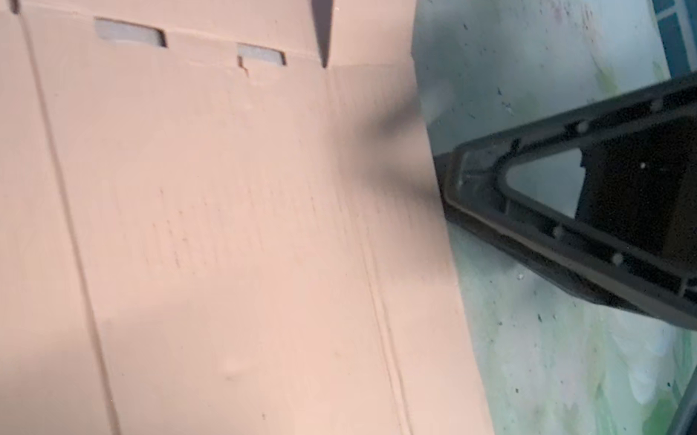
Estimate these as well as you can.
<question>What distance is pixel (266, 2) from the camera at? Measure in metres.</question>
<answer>0.174 m.</answer>
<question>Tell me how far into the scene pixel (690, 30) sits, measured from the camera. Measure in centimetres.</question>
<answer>60.6 cm.</answer>
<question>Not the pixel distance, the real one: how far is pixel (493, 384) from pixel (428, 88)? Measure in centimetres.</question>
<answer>12.0 cm.</answer>
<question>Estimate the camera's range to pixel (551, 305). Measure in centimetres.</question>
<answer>28.7 cm.</answer>
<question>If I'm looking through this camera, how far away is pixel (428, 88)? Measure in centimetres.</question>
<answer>24.0 cm.</answer>
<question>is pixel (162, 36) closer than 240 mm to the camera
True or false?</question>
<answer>True.</answer>
